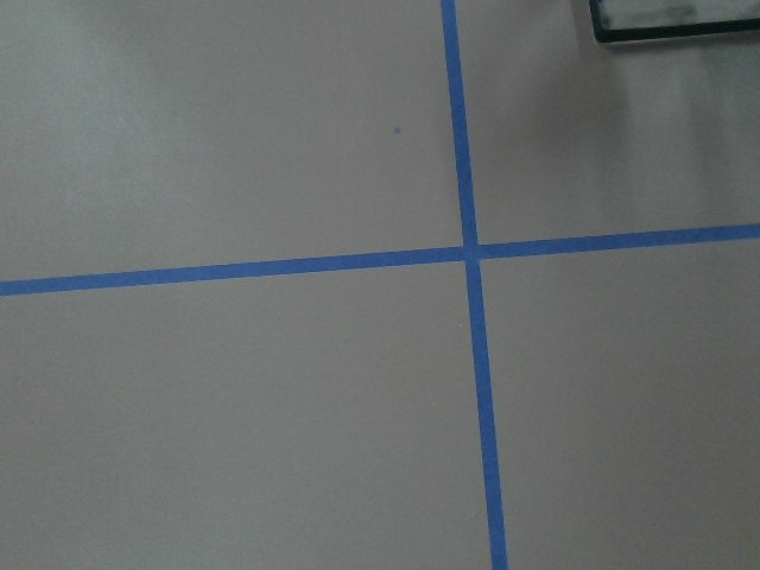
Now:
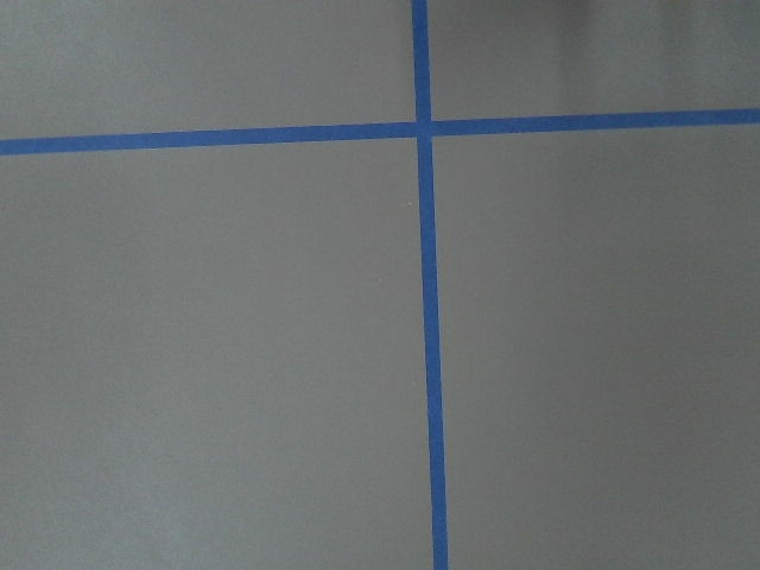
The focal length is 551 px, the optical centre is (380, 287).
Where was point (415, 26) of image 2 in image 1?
[459, 159]
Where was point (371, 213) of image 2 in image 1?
[422, 334]
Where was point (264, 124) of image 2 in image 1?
[319, 252]
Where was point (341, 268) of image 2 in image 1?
[395, 390]
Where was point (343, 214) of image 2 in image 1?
[396, 336]
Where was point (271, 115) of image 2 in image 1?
[326, 245]
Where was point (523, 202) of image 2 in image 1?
[573, 320]
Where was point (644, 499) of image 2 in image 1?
out of view
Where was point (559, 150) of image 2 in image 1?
[607, 268]
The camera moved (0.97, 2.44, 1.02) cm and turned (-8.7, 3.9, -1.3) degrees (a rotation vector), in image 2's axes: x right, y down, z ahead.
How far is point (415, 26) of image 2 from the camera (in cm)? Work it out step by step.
Match in image 1: (459, 159)
Lens distortion: small
Without the rotation = (459, 159) rotated by (8.7, -3.9, 1.3) degrees = (428, 70)
Shift in y = 70 - 26 = 44 px
Pixels from centre = 70 - 287 = -217 px
Depth = (focal length × move down - pixels from centre × move ahead) / shift = (551 × 2.44 - (-217) × 1.02) / 44 = (1344.44 - (-221.34)) / 44 = 1565.78 / 44 = 35.6 cm
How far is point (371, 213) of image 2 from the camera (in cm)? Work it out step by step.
Match in image 1: (422, 334)
Lens distortion: small
Without the rotation = (422, 334) rotated by (8.7, -3.9, 1.3) degrees = (384, 251)
Shift in y = 251 - 213 = 38 px
Pixels from centre = 251 - 287 = -36 px
Depth = (focal length × move down - pixels from centre × move ahead) / shift = (551 × 2.44 - (-36) × 1.02) / 38 = (1344.44 - (-36.72)) / 38 = 1381.16 / 38 = 36.3 cm
